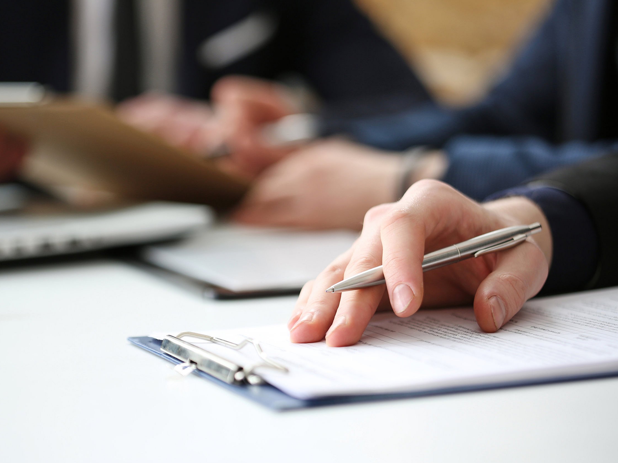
The true width of the silver ballpoint pen at (x=447, y=256) is 0.4 inches.
From one end to the other, the silver ballpoint pen at (x=447, y=256) is roughly 5.0 inches.
The camera sees the silver ballpoint pen at (x=447, y=256) at a depth of 20.4 inches.
The 3D distance between the silver ballpoint pen at (x=447, y=256) and the metal clip on clipboard at (x=213, y=360) comes to 5.8 inches.
